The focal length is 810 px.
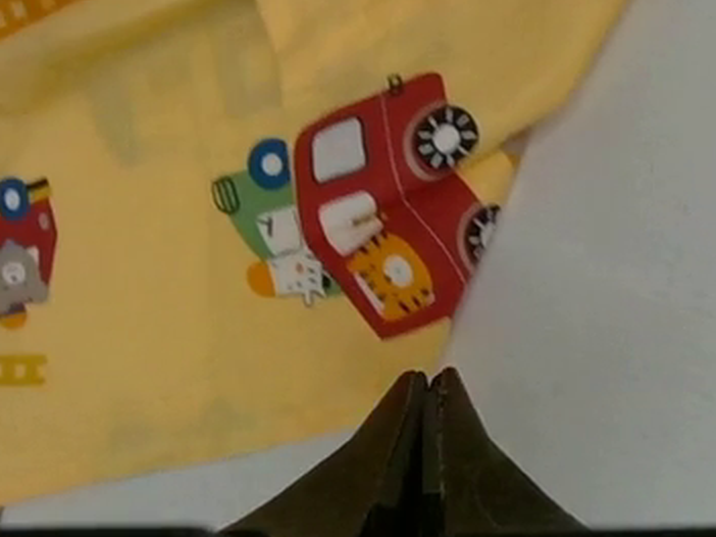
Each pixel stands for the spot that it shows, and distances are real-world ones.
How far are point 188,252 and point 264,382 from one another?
5.6cm

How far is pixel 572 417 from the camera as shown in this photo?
0.237m

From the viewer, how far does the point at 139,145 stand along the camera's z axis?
12.27 inches

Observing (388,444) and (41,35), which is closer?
(388,444)

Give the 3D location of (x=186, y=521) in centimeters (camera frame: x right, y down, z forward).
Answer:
(-6.4, 9.5, 31.1)

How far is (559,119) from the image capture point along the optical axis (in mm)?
234

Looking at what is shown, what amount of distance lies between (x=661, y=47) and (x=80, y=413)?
0.833ft

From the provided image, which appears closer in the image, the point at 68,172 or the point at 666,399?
the point at 666,399

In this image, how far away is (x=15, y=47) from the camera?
29.4 centimetres

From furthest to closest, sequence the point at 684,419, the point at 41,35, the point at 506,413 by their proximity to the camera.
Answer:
the point at 41,35
the point at 506,413
the point at 684,419

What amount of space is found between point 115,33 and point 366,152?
0.110 metres

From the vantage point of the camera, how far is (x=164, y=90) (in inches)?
11.99

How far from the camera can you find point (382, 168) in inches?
9.10

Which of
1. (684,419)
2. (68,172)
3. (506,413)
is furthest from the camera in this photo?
(68,172)

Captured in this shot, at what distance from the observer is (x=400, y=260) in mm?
234

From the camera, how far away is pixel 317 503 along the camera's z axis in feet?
0.286

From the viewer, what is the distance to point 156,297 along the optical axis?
1.022 feet

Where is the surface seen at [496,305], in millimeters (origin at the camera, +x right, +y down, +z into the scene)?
(43, 11, 247)

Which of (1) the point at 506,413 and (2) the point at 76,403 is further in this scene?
(2) the point at 76,403

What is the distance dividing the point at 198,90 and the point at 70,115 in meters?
0.061

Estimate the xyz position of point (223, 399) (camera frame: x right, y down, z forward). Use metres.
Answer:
(-0.048, 0.047, 0.299)

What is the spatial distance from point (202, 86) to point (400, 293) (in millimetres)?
116

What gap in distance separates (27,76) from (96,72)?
0.023 metres
